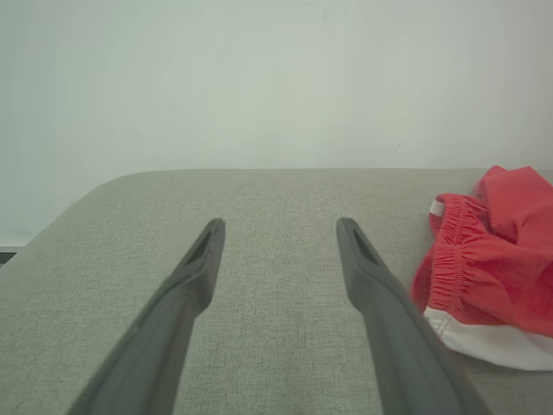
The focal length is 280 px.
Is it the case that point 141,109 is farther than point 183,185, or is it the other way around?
point 141,109

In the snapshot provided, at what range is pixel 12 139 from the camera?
596 mm

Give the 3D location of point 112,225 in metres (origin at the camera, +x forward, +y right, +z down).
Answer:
(0.338, -0.198, 0.022)

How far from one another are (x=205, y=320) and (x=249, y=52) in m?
0.492

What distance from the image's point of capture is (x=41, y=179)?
0.643 m

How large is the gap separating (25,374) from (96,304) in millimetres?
63

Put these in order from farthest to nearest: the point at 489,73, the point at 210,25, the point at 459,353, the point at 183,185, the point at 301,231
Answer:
the point at 489,73 > the point at 210,25 > the point at 183,185 > the point at 301,231 > the point at 459,353

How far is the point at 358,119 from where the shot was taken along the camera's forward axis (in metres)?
0.595

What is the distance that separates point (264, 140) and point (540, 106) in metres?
0.612

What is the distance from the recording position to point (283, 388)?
0.600 feet

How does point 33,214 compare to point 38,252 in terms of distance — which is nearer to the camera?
point 38,252

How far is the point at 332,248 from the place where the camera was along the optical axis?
282 mm

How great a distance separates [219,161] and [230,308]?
1.481 feet

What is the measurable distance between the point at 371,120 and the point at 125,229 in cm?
51.0

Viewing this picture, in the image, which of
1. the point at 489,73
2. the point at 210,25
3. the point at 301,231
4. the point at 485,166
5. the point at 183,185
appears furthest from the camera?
the point at 485,166

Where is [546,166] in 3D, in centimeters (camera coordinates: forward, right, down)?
(66.0, 66.0, -9.9)

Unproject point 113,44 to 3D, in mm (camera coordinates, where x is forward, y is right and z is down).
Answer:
(515, -309, -311)

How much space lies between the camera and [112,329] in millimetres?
215

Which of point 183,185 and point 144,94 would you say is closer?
point 183,185

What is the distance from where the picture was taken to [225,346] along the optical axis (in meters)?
0.205

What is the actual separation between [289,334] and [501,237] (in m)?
0.200

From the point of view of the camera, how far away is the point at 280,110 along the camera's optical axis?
58.2 cm

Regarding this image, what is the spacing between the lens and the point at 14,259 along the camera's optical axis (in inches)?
12.11
